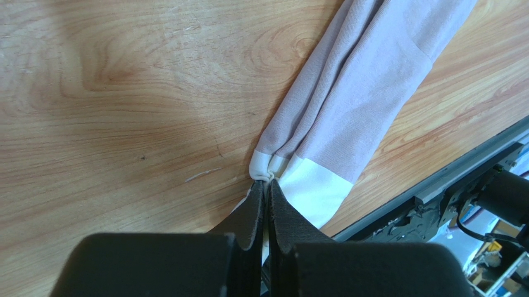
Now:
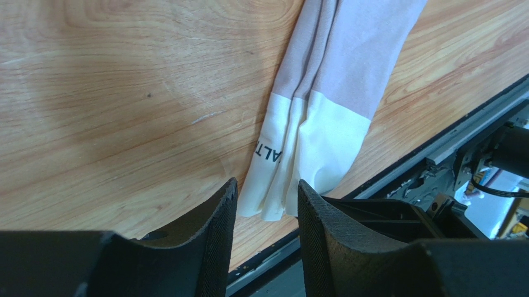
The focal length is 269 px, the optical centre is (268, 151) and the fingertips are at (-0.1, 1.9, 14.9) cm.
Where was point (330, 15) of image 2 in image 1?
[327, 84]
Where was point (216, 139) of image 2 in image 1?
[209, 194]
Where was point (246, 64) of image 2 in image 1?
[246, 124]
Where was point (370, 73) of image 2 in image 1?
[360, 139]
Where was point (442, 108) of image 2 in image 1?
[436, 153]
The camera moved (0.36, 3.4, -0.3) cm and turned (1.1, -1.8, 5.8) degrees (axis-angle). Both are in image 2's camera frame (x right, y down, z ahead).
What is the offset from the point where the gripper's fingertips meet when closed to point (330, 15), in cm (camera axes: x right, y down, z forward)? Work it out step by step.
Match in image 1: (327, 84)
Lens distortion: small
Without the rotation = (327, 84) rotated by (-1.1, 1.8, -5.8) degrees = (329, 83)
Parallax in y = 83 - 15 = 68 px
Pixels from centre = 83 - 151 = -68 px
Depth = (focal length * move down - pixels from centre * move ahead) / parallax = (269 * 3.4 - (-68) * (-0.3)) / 68 = (914.6 - 20.4) / 68 = 894.2 / 68 = 13.2 cm
Right of the camera = (x - centre x) * depth / focal length = (330 - 268) * 13.2 / 269 = 3.0 cm
Down from the camera = (y - centre y) * depth / focal length = (15 - 151) * 13.2 / 269 = -6.7 cm
From the fingertips = (right, down, depth) - fingertips = (3.0, -6.7, 13.2) - (-0.1, 1.9, 14.9) = (3.1, -8.6, -1.7) cm
If I closed now, would that point be between the fingertips? no
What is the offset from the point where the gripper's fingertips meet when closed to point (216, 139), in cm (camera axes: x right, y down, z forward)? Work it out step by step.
Match in image 1: (209, 194)
Lens distortion: small
Without the rotation = (209, 194) rotated by (-1.1, 1.8, -5.8) degrees = (222, 204)
Parallax in y = 204 - 139 = 65 px
Pixels from centre = 204 - 151 = 53 px
Depth = (focal length * move down - pixels from centre * move ahead) / parallax = (269 * 3.4 - 53 * (-0.3)) / 65 = (914.6 - (-15.9)) / 65 = 930.5 / 65 = 14.3 cm
Right of the camera = (x - centre x) * depth / focal length = (216 - 268) * 14.3 / 269 = -2.8 cm
Down from the camera = (y - centre y) * depth / focal length = (139 - 151) * 14.3 / 269 = -0.6 cm
From the fingertips = (right, down, depth) - fingertips = (-2.8, -0.6, 14.3) - (-0.1, 1.9, 14.9) = (-2.7, -2.5, -0.6) cm
If I closed now, would that point be between the fingertips? no
